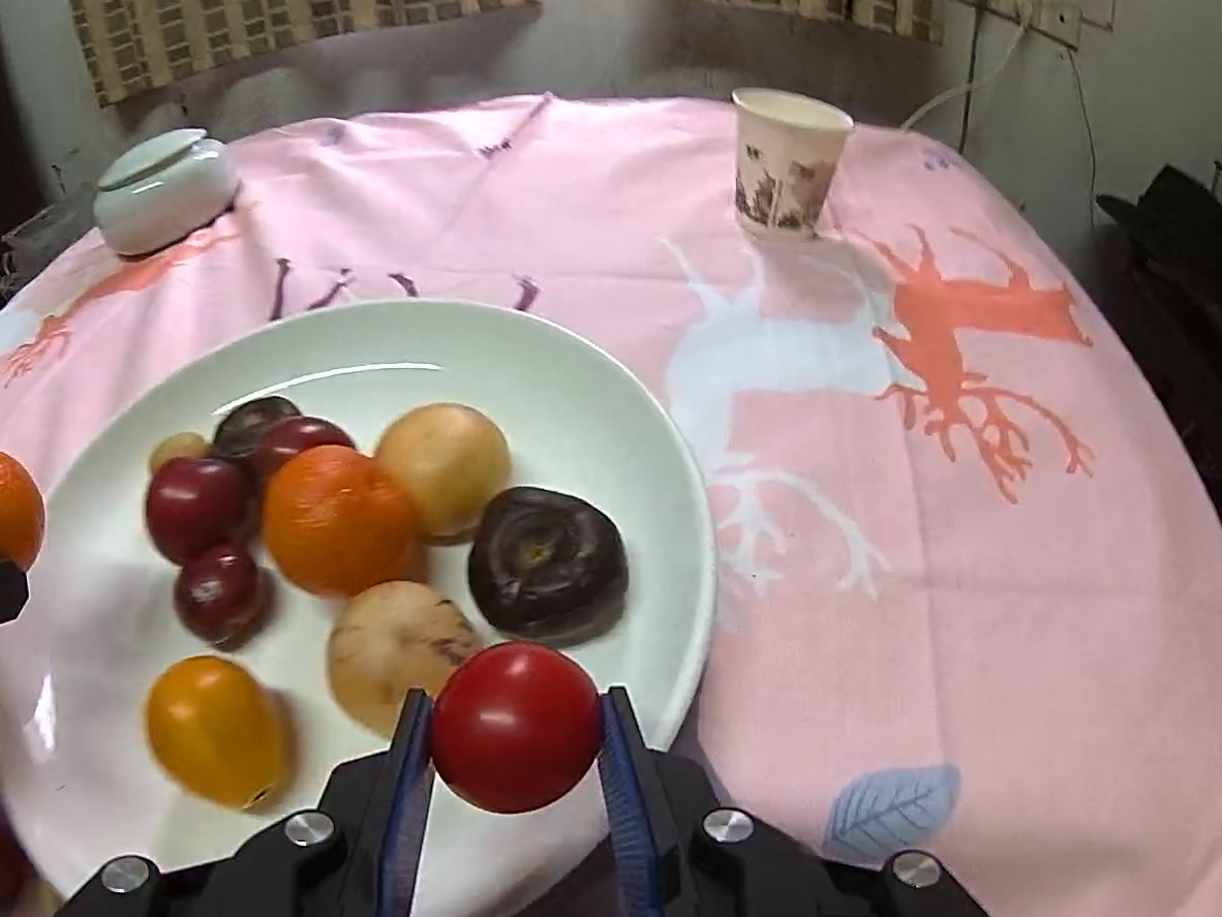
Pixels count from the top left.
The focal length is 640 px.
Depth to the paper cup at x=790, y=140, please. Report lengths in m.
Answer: Approx. 0.270 m
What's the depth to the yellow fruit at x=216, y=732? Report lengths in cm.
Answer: Approx. 14.4 cm
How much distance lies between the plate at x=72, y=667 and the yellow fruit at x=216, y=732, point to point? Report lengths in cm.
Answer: Approx. 10.2 cm
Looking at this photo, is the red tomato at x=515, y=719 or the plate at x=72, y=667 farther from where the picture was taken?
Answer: The plate
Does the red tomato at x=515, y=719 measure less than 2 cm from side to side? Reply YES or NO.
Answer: NO
